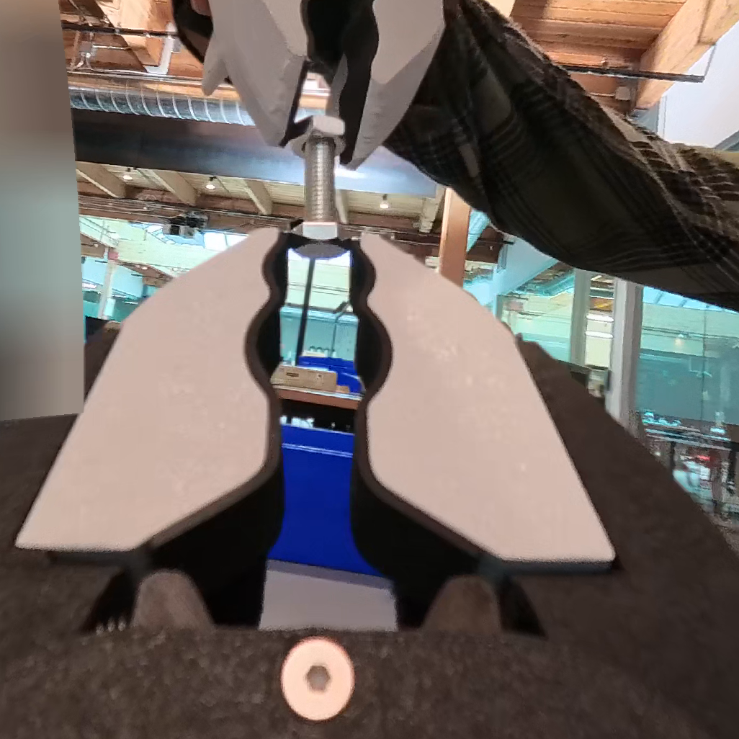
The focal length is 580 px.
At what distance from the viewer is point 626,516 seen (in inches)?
2.91

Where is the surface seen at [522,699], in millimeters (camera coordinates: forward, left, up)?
(55, -12, -27)

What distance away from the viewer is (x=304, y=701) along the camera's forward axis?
54 mm

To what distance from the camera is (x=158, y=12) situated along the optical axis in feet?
12.797

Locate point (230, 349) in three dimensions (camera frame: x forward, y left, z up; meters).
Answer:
(0.090, 0.022, 0.004)

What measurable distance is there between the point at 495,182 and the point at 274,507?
318 millimetres

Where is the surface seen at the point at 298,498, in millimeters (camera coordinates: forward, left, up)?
(550, 69, -111)

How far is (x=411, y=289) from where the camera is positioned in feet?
0.346

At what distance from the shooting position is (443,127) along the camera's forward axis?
31.8cm

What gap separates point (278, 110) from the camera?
0.132m

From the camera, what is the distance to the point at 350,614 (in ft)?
1.534

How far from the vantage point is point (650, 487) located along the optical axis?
0.078 meters

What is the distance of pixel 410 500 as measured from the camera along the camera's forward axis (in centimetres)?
7.3

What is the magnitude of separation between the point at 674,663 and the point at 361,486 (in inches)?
1.37
